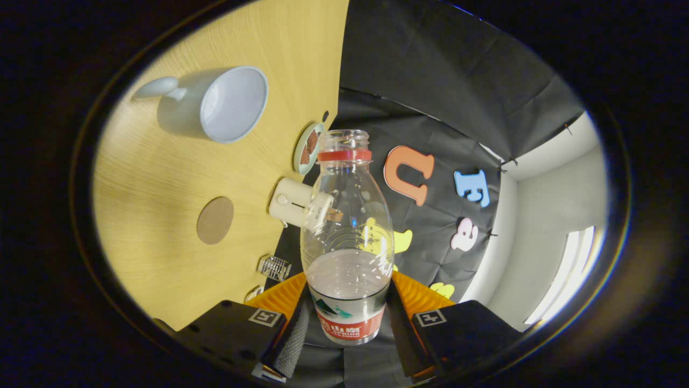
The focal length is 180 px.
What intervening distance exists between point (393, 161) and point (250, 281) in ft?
3.02

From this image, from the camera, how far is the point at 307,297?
0.335 ft

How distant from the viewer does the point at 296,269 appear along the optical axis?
0.76 m

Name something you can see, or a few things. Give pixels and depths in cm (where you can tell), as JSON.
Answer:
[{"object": "wooden table", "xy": [161, 183]}, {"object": "round brown coaster", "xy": [215, 220], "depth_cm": 27.2}, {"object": "clear plastic bottle", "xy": [346, 226]}, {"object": "pale blue-grey cup", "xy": [215, 105]}, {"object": "small round dish", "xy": [308, 147]}]

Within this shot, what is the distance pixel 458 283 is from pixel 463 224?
0.53 meters

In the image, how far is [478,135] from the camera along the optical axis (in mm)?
948

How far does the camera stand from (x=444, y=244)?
97.1cm

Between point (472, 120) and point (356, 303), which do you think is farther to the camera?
point (472, 120)

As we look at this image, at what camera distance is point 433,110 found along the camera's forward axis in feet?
2.88

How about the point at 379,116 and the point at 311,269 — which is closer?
the point at 311,269

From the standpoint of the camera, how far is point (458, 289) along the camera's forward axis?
1004 mm

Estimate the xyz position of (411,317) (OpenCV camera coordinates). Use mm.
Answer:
(33, 71, 70)

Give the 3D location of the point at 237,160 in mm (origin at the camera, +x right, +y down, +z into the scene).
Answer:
(-226, -93, 293)

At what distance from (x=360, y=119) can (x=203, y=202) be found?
0.90 m

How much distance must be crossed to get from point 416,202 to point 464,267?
2.412ft

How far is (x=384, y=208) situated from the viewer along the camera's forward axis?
102 mm

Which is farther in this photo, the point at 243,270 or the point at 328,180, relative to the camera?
the point at 243,270

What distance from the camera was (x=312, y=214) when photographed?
98mm
